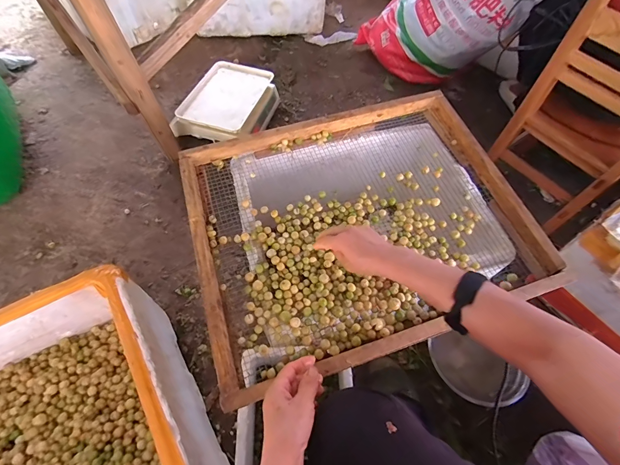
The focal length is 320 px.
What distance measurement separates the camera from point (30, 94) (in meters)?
1.16

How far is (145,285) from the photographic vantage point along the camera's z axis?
844 millimetres

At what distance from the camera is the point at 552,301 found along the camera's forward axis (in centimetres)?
81.3

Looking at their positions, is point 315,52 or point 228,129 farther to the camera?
point 315,52

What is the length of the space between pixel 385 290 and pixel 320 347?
141 millimetres

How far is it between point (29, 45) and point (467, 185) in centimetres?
173.5

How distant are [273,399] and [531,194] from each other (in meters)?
1.07

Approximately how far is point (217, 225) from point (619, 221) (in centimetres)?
78.0

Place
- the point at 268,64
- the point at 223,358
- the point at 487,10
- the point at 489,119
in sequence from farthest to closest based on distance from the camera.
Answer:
the point at 268,64, the point at 489,119, the point at 487,10, the point at 223,358

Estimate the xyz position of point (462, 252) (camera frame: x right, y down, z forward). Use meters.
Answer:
(0.271, 0.035, 0.575)

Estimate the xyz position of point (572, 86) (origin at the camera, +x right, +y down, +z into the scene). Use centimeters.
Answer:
(57.6, -32.0, 70.7)

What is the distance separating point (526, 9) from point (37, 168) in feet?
5.02

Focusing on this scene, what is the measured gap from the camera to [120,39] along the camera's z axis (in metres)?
0.72

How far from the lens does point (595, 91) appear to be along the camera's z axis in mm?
679

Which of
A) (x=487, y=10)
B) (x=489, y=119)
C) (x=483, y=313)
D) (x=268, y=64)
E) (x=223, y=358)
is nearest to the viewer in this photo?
(x=483, y=313)

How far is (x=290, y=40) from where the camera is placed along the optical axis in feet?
4.69

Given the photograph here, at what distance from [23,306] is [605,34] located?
1.13 m

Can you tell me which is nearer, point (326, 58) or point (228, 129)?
point (228, 129)

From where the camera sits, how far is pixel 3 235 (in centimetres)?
89.2

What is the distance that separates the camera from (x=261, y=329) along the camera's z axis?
0.51 m

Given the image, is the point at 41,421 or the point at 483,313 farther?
the point at 41,421

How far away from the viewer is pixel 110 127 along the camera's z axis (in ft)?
3.66

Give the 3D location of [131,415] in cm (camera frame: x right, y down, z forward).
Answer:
(-30.1, 30.8, 54.4)
